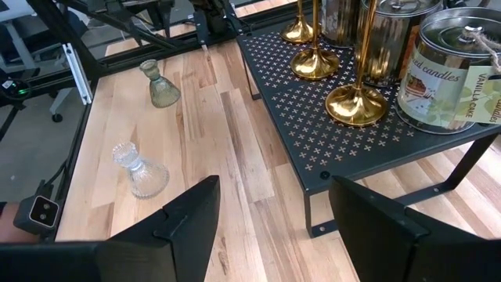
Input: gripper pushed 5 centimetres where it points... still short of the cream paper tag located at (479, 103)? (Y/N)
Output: Y
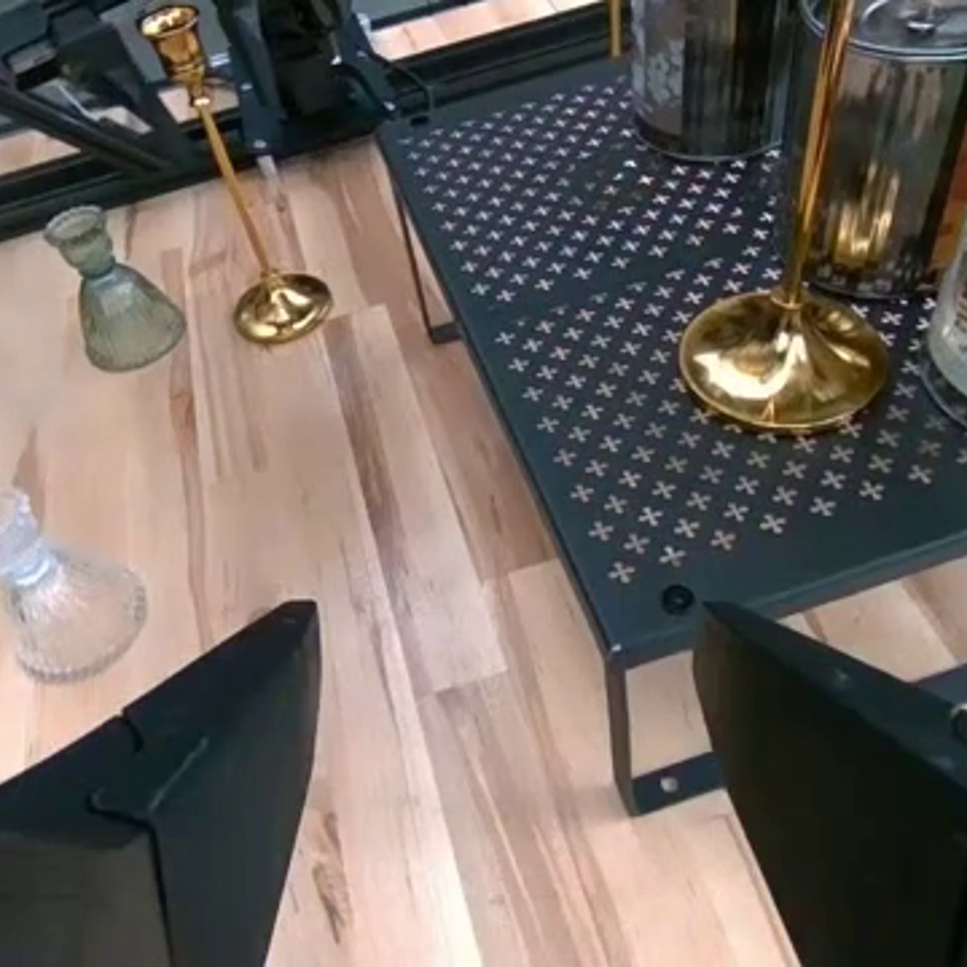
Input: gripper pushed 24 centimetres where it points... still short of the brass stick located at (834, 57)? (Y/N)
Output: N
